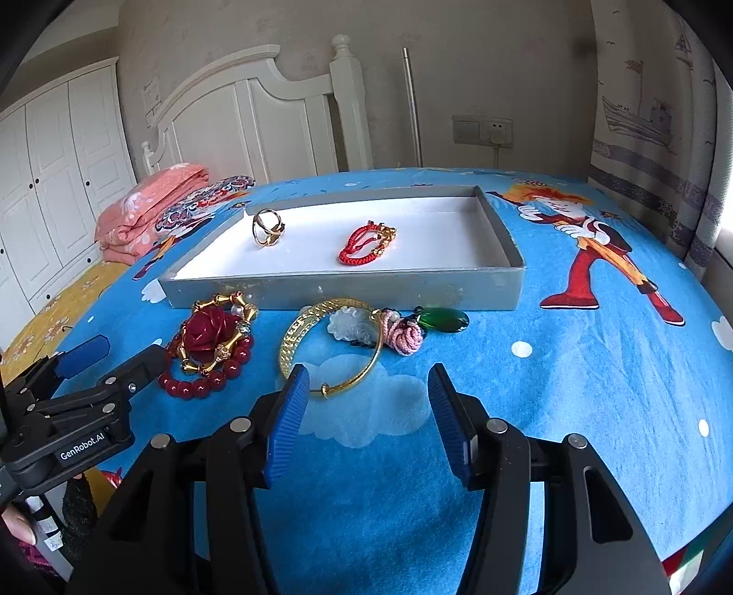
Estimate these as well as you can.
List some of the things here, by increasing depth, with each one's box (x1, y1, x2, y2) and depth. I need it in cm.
1. shallow gray box: [159, 186, 525, 310]; 15.5 cm
2. red beaded bracelet: [158, 292, 258, 400]; 16.0 cm
3. green pendant: [416, 308, 470, 333]; 16.3 cm
4. gold bangle: [279, 298, 383, 398]; 17.5 cm
5. red beaded bracelet: [338, 221, 397, 266]; 25.8 cm
6. gold ring: [252, 208, 285, 246]; 28.3 cm
7. wall power socket: [452, 115, 513, 148]; 64.5 cm
8. white headboard: [142, 35, 373, 184]; 86.1 cm

